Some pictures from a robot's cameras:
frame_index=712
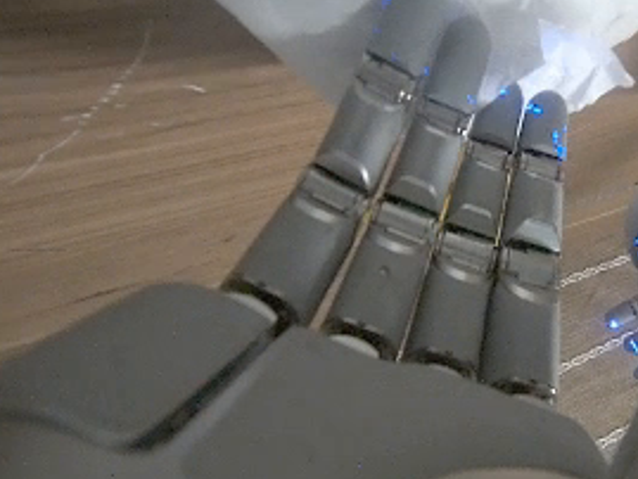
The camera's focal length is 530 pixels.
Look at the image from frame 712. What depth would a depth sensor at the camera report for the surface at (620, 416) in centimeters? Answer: 66.7
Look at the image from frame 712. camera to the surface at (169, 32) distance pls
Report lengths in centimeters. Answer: 19.1
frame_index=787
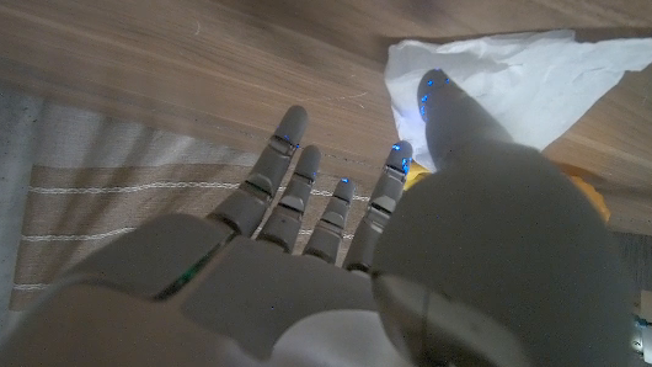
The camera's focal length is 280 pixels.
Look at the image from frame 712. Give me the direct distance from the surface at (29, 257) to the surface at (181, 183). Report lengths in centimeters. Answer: 9.5
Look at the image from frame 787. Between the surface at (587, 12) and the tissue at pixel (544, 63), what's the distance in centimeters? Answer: 2.7
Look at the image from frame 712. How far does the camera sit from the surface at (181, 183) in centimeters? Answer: 30.2
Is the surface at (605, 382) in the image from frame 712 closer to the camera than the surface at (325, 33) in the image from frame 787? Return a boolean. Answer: false
